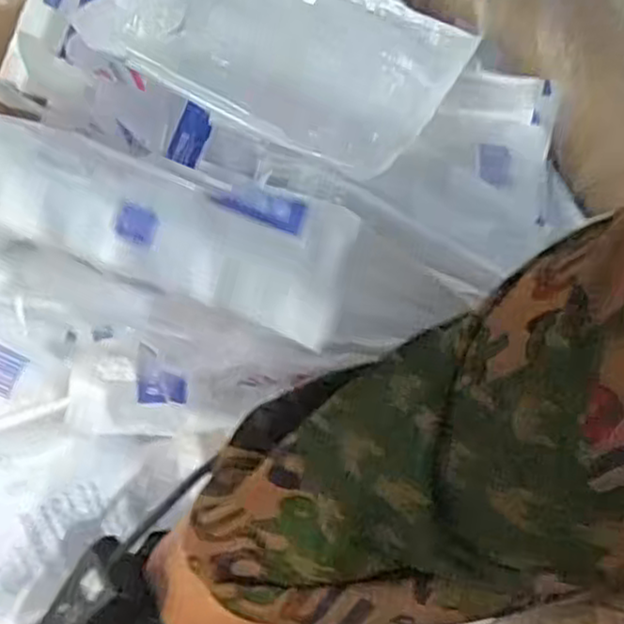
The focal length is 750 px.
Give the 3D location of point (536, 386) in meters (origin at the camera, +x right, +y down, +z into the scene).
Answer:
(0.062, 0.020, 0.213)

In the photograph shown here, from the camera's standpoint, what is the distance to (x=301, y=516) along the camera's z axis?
277mm

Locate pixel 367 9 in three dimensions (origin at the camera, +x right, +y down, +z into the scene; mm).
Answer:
(32, -172, 420)

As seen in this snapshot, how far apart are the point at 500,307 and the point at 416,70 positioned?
0.203 m

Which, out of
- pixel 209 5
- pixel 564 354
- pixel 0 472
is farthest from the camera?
pixel 209 5

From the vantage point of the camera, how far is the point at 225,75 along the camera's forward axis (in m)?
0.389

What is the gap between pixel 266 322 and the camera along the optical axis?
228 mm

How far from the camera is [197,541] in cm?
29.8

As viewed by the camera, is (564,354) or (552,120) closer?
(564,354)

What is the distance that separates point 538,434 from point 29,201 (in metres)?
0.158

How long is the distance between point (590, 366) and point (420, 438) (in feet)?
0.200

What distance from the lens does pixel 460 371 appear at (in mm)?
241

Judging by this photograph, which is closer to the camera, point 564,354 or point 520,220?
point 564,354

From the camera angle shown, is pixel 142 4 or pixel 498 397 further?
pixel 142 4

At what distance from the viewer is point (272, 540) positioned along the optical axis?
11.17 inches

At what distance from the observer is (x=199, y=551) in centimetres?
29.8

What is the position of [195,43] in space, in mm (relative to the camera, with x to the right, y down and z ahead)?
(-63, -146, 397)

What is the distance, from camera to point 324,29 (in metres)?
0.414

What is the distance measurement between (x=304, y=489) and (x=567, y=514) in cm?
9.5

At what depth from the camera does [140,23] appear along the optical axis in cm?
40.5

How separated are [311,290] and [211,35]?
0.773ft

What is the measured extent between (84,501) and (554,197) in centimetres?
30.2

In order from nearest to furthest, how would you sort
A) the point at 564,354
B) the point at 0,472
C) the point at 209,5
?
the point at 564,354, the point at 0,472, the point at 209,5
